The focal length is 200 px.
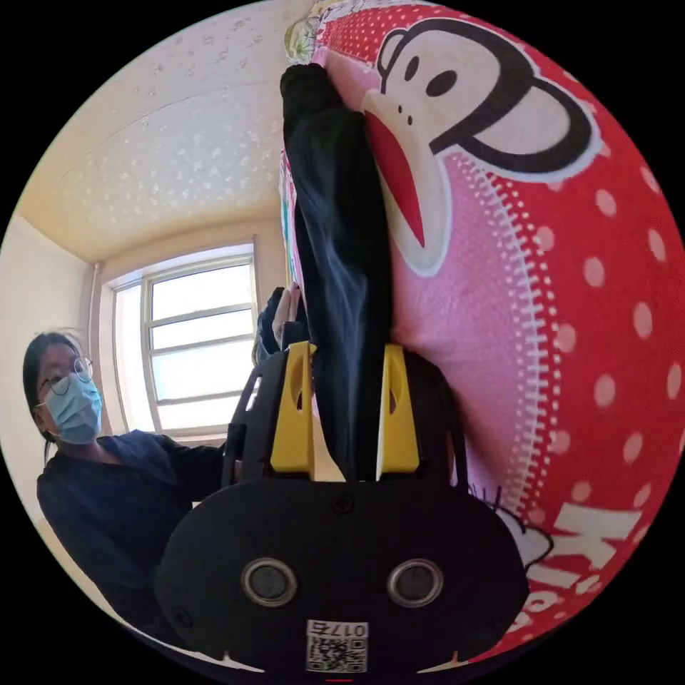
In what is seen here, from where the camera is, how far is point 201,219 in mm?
1378

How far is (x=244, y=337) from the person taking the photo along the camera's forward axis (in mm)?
1805

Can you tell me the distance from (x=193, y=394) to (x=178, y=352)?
455mm

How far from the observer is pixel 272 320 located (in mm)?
691

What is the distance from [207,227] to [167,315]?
1.011 metres

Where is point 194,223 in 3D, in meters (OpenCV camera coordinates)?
(-1.440, -1.231, 1.389)

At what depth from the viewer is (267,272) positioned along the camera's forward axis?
1.649m

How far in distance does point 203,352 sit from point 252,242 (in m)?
1.177

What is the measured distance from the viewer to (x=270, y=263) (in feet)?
5.431

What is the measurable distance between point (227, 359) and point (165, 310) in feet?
3.138

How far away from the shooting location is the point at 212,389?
1.732m

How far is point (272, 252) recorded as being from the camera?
166.1 centimetres

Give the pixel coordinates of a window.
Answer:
(192, 336)

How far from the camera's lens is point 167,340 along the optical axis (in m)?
1.645

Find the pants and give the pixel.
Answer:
(336,214)

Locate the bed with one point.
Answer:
[471, 321]

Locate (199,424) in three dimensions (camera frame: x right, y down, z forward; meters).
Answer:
(-1.474, 0.746, 1.669)
